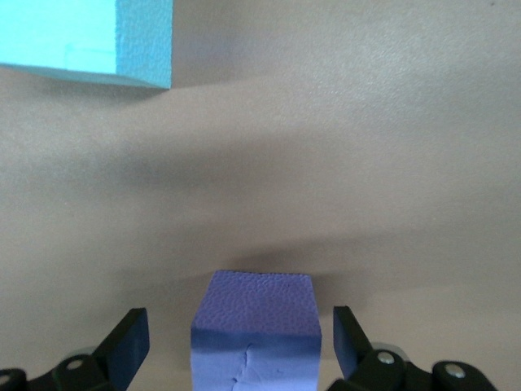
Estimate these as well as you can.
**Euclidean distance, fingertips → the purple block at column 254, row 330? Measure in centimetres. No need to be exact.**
4

